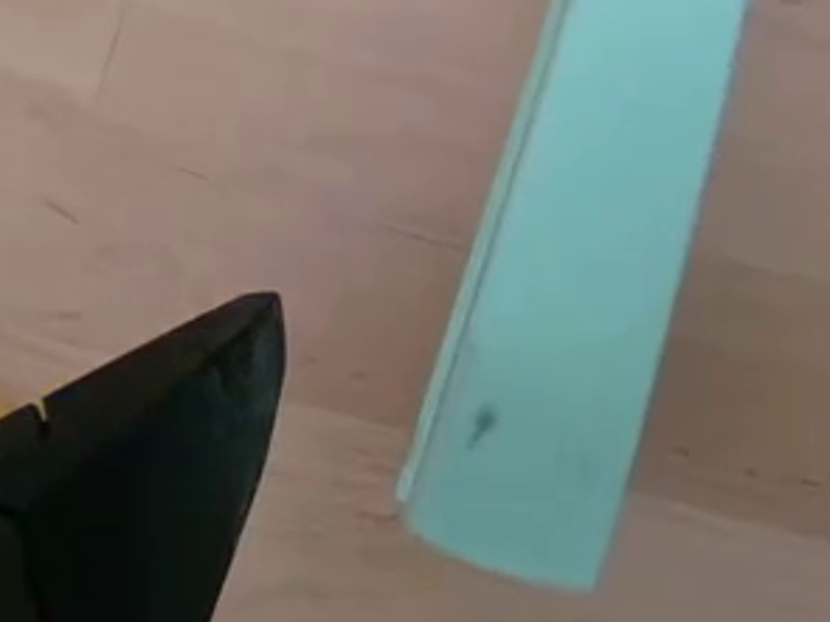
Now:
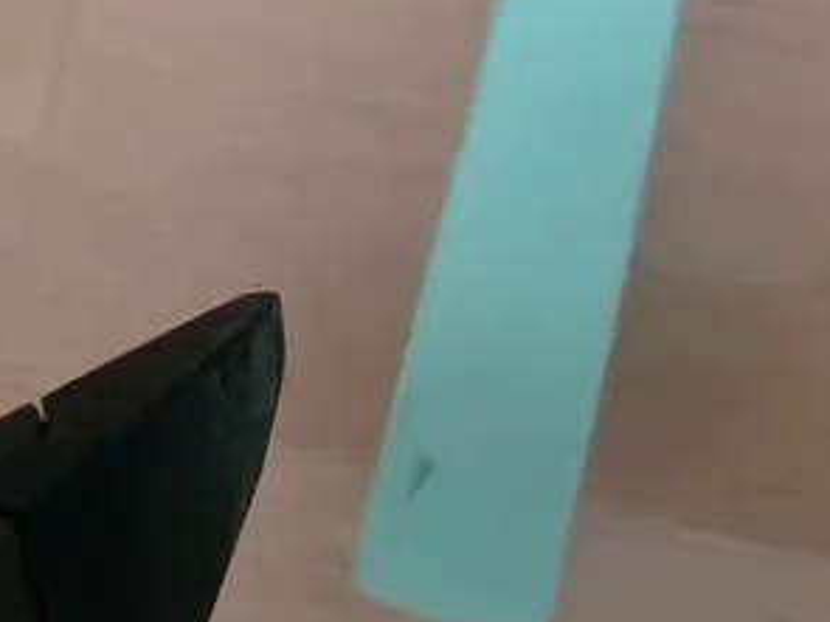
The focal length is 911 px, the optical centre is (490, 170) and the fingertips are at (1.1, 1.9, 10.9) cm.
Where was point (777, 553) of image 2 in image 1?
[799, 543]
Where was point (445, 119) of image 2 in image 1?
[499, 99]
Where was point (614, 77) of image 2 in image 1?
[681, 70]
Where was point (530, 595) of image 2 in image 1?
[582, 554]
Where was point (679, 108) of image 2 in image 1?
[737, 102]
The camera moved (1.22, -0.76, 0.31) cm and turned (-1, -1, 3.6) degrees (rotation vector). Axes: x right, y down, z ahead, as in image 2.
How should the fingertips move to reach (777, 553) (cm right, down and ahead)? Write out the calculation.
Match in image 1: (799, 543)
Lens distortion: small
Without the rotation = (799, 543) rotated by (1, 1, -3.6) degrees = (837, 506)
Shift in x = 837 - 777 = 60 px
Pixels from centre = 837 - 490 = 347 px
Depth = (focal length * move right - pixels from centre * move ahead) / shift = (911 * 1.22 - 347 * 0.31) / 60 = (1111.42 - 107.57) / 60 = 1003.85 / 60 = 16.7 cm
Right of the camera = (x - centre x) * depth / focal length = (777 - 490) * 16.7 / 911 = 5.3 cm
Down from the camera = (y - centre y) * depth / focal length = (553 - 170) * 16.7 / 911 = 7.0 cm
From the fingertips = (right, down, depth) - fingertips = (5.3, 7.0, 16.7) - (1.1, 1.9, 10.9) = (4.2, 5.1, 5.8) cm
Between the fingers? no
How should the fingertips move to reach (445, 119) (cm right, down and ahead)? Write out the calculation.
Match in image 1: (499, 99)
Lens distortion: small
Without the rotation = (499, 99) rotated by (1, 1, -3.6) degrees = (510, 82)
Shift in x = 510 - 445 = 65 px
Pixels from centre = 510 - 490 = 20 px
Depth = (focal length * move right - pixels from centre * move ahead) / shift = (911 * 1.22 - 20 * 0.31) / 65 = (1111.42 - 6.2) / 65 = 1105.22 / 65 = 17.0 cm
Right of the camera = (x - centre x) * depth / focal length = (445 - 490) * 17.0 / 911 = -0.8 cm
Down from the camera = (y - centre y) * depth / focal length = (119 - 170) * 17.0 / 911 = -1.0 cm
From the fingertips = (right, down, depth) - fingertips = (-0.8, -1.0, 17.0) - (1.1, 1.9, 10.9) = (-1.9, -2.9, 6.1) cm
Between the fingers? no
